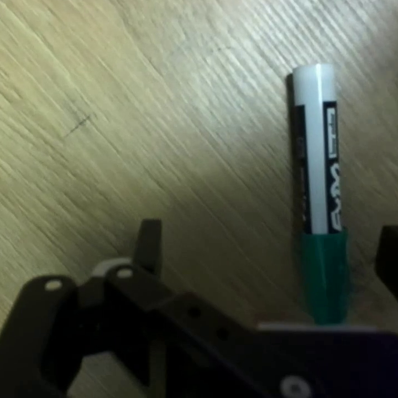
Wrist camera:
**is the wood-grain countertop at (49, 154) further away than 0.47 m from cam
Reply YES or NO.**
NO.

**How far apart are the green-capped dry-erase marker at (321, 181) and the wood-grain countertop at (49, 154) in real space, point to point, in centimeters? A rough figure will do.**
~14 cm.

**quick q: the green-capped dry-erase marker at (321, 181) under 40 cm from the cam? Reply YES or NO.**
YES.

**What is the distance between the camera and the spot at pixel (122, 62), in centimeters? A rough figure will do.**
~20 cm.

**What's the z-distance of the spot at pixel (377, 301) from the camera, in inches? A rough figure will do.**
~8 in.

